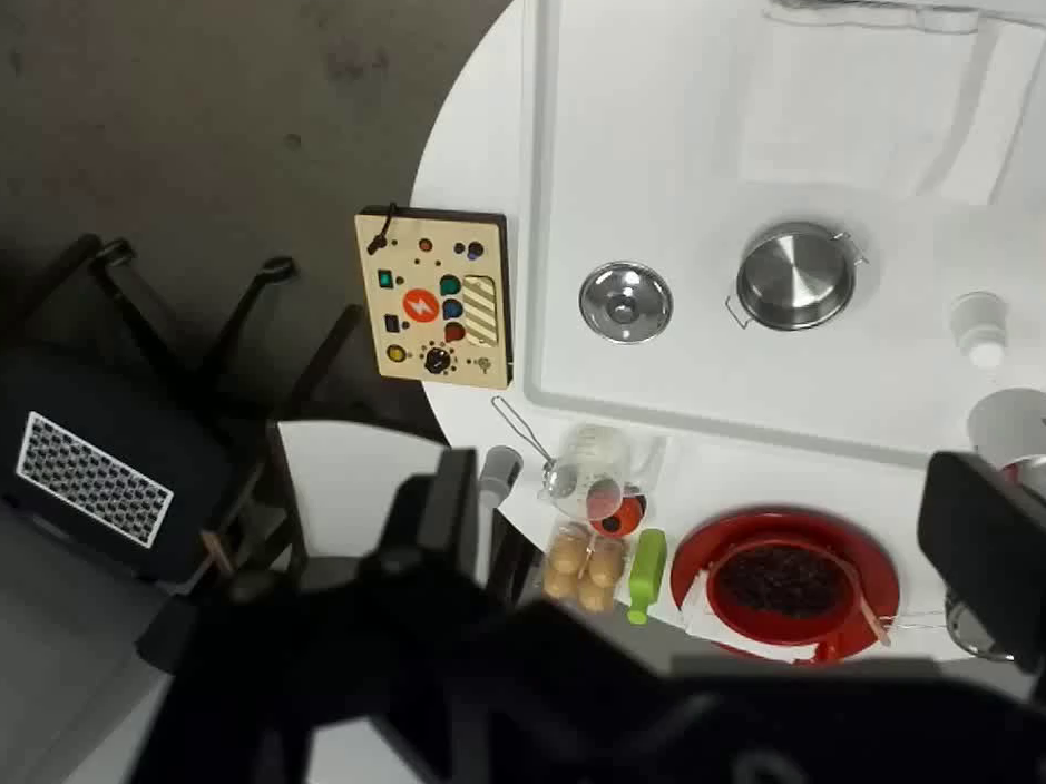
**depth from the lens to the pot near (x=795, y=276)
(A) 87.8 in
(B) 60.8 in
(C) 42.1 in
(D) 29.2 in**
(D)

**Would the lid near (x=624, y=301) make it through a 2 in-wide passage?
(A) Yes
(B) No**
(B)

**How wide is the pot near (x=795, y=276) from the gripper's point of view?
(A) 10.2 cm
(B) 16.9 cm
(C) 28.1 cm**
(A)

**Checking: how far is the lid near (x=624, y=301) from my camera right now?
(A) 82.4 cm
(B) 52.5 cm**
(A)

